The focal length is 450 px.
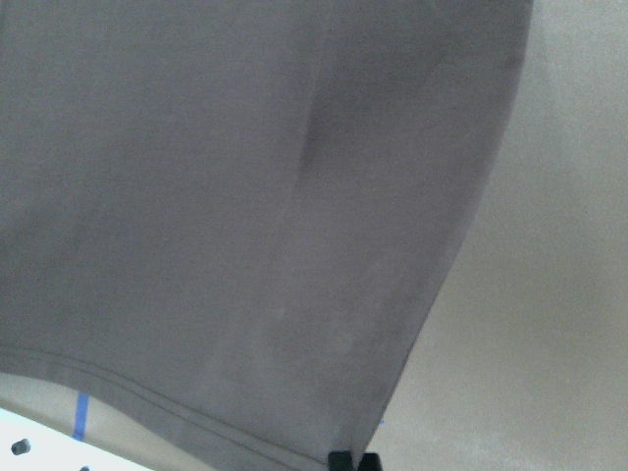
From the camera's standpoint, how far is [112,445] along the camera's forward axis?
0.32 metres

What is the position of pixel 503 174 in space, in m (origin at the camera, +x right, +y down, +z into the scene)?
(0.103, -0.033, 0.247)

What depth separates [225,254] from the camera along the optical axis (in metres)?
0.28

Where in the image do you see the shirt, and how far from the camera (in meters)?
[245,195], 0.281 meters

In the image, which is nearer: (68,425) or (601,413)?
(601,413)

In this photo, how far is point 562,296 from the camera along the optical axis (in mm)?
238

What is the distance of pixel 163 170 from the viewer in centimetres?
30.0

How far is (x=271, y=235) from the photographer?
0.898 ft

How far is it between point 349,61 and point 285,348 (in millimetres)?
172

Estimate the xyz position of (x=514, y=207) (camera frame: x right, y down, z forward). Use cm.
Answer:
(10.8, -1.4, 24.5)

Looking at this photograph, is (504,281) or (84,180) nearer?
(504,281)

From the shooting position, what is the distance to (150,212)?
0.30m

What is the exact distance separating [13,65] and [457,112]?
320 mm

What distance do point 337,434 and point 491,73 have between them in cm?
21.4

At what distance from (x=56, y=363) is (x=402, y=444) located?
0.772 feet

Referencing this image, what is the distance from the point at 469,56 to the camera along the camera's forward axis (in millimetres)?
252

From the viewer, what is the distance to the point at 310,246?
0.27m
